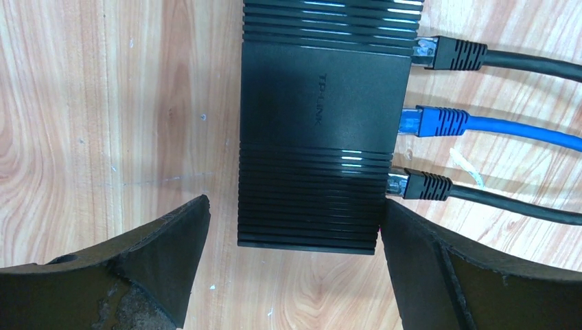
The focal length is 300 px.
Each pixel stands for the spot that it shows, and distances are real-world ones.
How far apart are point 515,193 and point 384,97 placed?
0.104 meters

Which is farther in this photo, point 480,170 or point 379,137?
point 480,170

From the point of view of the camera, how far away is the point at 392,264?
12.7 centimetres

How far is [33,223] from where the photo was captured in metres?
0.164

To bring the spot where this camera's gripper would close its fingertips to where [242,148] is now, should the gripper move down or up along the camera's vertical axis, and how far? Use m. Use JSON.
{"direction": "up", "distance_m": 0.025}

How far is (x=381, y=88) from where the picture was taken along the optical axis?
11.6 centimetres

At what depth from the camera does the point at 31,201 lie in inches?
6.29

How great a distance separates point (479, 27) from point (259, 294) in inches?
7.20

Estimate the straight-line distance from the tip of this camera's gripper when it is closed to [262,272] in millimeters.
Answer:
56

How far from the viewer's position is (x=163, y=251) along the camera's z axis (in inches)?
3.77

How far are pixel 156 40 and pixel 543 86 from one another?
0.601 feet

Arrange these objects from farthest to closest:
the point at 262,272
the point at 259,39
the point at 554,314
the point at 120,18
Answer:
the point at 262,272 > the point at 120,18 > the point at 259,39 > the point at 554,314

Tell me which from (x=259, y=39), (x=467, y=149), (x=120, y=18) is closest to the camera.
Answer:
(x=259, y=39)

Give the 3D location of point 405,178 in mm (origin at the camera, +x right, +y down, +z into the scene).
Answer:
(51, 5, 139)

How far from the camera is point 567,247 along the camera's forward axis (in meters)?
0.171

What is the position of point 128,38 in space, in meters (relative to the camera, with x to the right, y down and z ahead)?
(-0.076, -0.058, 0.133)

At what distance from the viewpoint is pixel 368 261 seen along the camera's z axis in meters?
0.174

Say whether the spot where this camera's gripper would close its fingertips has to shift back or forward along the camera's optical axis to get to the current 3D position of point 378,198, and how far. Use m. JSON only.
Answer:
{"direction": "back", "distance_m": 0.018}

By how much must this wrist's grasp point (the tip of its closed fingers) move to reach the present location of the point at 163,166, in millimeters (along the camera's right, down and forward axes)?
(-67, -18, 4)

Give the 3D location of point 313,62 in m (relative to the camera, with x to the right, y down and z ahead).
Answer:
(0.007, -0.040, 0.112)

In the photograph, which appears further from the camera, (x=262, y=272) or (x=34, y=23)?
(x=262, y=272)

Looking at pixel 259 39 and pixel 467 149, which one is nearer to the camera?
pixel 259 39

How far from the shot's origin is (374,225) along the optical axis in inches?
5.36

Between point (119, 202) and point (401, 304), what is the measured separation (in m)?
0.149

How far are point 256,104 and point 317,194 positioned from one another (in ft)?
0.153

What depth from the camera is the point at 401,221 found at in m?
0.119
